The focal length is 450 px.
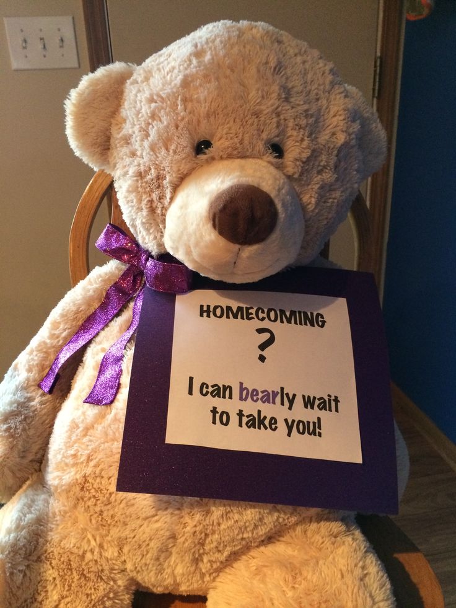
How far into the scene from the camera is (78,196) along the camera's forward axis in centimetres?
122

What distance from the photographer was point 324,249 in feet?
2.72

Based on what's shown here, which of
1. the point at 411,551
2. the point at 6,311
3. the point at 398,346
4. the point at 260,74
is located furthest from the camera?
the point at 398,346

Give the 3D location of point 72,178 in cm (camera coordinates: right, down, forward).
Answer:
(-41, -33, 120)

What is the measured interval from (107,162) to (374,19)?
3.48 ft

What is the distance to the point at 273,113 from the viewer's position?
443mm

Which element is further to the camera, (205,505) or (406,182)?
(406,182)

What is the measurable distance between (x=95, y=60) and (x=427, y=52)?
0.89 meters

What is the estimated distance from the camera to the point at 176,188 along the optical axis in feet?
1.53

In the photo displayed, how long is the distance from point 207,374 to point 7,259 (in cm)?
98

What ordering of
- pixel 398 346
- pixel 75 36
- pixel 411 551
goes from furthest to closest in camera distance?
pixel 398 346, pixel 75 36, pixel 411 551

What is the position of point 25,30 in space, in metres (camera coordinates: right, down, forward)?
(-0.47, -0.63, 1.05)

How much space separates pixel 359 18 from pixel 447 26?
0.22 metres

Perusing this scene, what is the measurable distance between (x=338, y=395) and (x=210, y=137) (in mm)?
301

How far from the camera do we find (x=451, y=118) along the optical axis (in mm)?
1204

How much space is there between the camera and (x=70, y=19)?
1069mm

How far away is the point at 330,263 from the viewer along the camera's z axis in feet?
2.09

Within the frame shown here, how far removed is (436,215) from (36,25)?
3.76 feet

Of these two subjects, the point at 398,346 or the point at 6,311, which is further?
the point at 398,346

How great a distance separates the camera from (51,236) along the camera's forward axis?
1.25 meters

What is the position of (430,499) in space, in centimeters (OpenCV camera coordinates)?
(58, 56, 129)

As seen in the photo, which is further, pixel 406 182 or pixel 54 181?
pixel 406 182

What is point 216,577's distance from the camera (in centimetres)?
49
